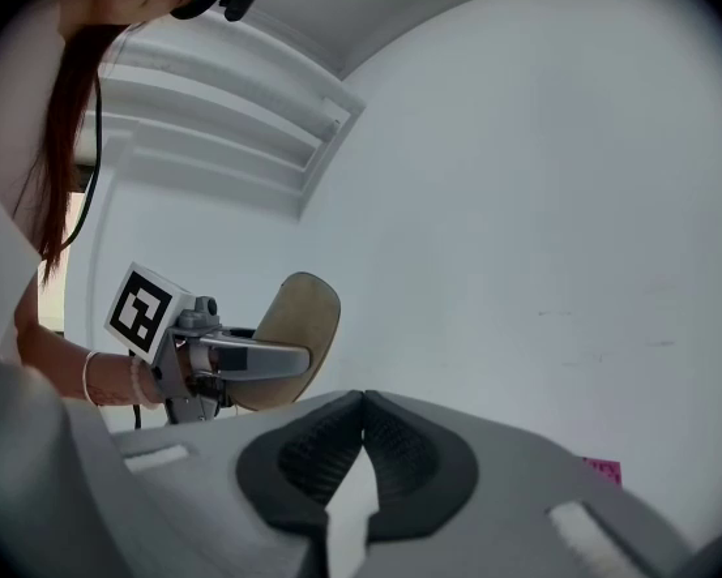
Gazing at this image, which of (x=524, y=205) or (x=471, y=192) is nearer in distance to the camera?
(x=524, y=205)

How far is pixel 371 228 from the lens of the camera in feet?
2.242

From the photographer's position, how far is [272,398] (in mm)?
175

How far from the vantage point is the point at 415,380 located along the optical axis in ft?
1.674

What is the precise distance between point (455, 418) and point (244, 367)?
15.5cm

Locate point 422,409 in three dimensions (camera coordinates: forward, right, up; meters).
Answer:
(0.083, 0.029, -0.057)

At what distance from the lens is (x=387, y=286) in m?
0.613

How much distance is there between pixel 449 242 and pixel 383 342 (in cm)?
35.4

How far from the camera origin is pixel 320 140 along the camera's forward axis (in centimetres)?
95.9

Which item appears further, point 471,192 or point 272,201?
point 272,201

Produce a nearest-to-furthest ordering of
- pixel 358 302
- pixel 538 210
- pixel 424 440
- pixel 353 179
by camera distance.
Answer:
pixel 424 440 < pixel 538 210 < pixel 358 302 < pixel 353 179

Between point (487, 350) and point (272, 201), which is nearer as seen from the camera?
point (487, 350)

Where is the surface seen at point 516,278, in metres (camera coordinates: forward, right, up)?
(0.365, 0.339, 0.024)

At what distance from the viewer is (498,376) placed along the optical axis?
36.5 cm

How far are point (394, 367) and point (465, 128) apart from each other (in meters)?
0.746

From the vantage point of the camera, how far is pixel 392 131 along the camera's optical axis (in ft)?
2.115

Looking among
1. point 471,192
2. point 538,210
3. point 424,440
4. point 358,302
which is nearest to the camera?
point 424,440

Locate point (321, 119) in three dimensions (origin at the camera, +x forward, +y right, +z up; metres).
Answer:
(0.831, -0.204, 0.878)

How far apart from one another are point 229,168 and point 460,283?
3.859ft

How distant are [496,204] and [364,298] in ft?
1.567

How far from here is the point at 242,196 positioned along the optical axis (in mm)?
879

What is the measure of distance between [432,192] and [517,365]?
0.500 m

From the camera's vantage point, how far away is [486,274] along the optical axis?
41.3 centimetres
